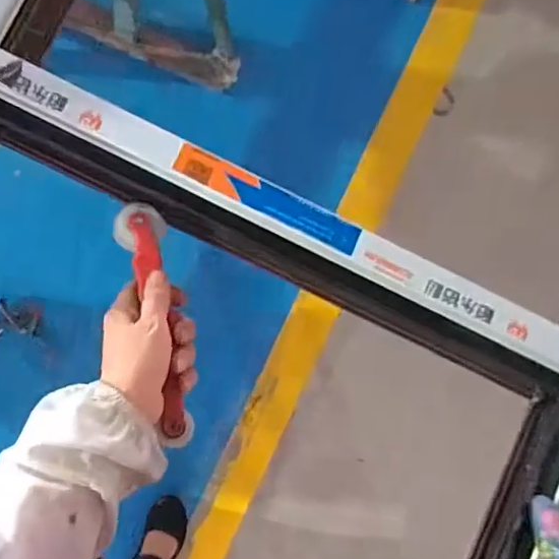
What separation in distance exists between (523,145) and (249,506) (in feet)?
3.526

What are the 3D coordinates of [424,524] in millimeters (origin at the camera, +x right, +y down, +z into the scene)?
(315, 548, 1366)

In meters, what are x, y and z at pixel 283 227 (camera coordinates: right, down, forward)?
(0.001, -0.040, 0.476)

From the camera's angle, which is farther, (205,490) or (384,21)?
(384,21)

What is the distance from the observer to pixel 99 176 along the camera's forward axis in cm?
50.6

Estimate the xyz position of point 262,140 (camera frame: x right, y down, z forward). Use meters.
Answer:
(-0.048, -0.333, 1.496)

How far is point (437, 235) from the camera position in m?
1.591

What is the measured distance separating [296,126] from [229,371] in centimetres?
60.5

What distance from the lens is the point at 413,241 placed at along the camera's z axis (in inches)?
62.53

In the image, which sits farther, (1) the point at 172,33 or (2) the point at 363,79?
(2) the point at 363,79

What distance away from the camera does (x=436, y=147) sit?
161.1 centimetres

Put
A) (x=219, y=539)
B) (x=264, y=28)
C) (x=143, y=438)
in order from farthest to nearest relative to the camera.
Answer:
(x=264, y=28) → (x=219, y=539) → (x=143, y=438)

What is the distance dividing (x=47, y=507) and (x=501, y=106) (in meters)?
1.540

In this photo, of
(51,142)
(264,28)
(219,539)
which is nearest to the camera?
(51,142)

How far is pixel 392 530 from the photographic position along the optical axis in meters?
1.370

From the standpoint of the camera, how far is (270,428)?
1361 millimetres

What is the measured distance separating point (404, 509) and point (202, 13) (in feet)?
3.886

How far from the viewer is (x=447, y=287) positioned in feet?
1.634

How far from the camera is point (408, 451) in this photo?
1.400m

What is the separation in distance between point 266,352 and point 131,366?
957 millimetres

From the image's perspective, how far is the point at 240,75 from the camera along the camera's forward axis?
1478mm

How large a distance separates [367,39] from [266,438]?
3.167ft

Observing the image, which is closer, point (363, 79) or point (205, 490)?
point (205, 490)
